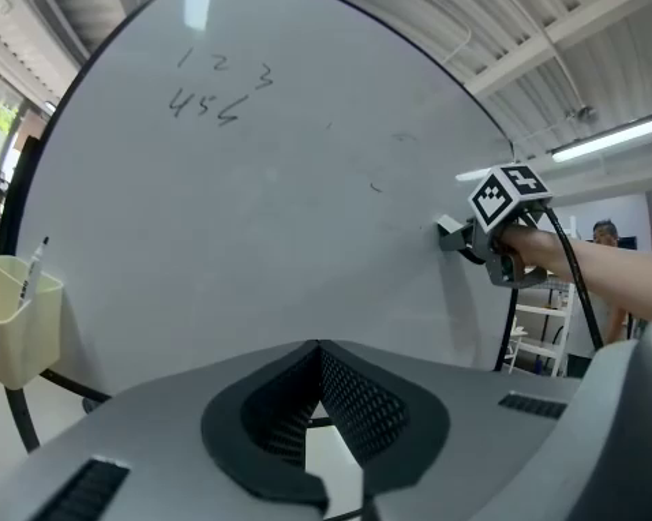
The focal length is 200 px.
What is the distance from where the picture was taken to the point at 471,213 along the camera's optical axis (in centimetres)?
43.7

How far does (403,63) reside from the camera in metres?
0.345

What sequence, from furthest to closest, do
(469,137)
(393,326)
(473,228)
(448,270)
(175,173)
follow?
(469,137)
(448,270)
(393,326)
(473,228)
(175,173)

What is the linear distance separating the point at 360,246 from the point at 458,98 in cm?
58.0

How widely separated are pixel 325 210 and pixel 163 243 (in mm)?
207

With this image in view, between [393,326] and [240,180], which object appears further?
[393,326]

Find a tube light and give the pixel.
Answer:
[603, 142]

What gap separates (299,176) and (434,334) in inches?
15.30

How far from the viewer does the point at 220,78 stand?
202mm

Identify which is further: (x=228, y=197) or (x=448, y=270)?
(x=448, y=270)

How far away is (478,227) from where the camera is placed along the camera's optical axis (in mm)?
271

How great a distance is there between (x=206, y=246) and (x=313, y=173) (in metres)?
0.167

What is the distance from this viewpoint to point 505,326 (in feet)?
1.821

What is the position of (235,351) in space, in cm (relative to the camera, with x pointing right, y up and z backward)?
(-11.0, -11.4, -23.4)

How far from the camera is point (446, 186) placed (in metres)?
0.394

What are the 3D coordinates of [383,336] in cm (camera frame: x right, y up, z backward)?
(9.5, -12.6, -32.7)

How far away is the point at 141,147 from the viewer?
0.173 meters

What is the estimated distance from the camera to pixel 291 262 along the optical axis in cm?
26.0
